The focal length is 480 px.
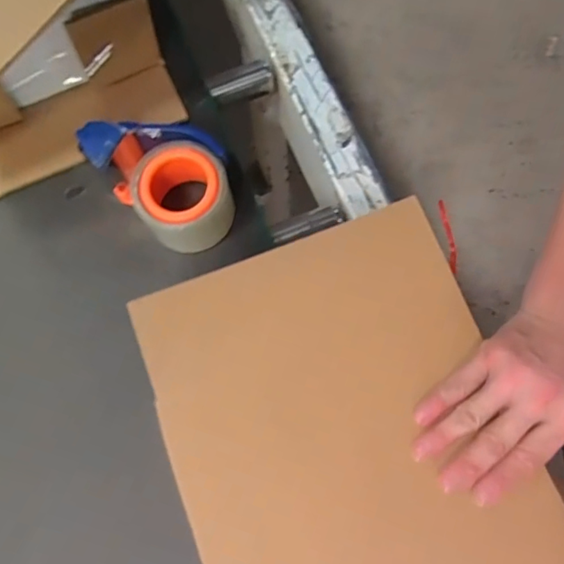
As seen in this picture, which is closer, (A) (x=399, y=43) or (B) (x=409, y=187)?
(B) (x=409, y=187)

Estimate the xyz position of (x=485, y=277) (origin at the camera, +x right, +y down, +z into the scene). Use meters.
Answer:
(0.566, -0.006, 1.348)

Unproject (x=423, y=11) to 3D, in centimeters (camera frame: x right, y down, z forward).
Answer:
(46.7, -87.1, 173.1)

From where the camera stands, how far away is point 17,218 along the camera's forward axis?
0.523 m

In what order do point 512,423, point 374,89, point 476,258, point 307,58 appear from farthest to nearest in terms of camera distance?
point 374,89 > point 476,258 > point 307,58 > point 512,423

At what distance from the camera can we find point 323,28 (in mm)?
1764

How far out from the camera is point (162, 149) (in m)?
0.471

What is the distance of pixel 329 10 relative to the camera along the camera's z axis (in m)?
1.769

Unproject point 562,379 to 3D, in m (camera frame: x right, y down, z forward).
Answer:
(0.185, 0.065, 0.310)

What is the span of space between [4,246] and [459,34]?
5.367 feet

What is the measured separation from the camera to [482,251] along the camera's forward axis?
1.375 metres

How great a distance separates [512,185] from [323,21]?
0.855 m

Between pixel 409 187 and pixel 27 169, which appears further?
pixel 409 187

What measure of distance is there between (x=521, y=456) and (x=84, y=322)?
0.440 meters

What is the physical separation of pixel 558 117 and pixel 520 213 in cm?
32.2

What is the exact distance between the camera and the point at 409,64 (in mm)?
1631

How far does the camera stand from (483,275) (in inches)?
53.18

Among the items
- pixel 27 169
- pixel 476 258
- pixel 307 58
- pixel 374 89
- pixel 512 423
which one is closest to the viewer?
pixel 512 423

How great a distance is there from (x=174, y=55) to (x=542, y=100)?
1.341 metres

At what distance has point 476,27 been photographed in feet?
5.586

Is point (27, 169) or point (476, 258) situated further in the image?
point (476, 258)

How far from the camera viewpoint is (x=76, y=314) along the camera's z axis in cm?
52.3

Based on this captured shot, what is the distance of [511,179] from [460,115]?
0.834 ft
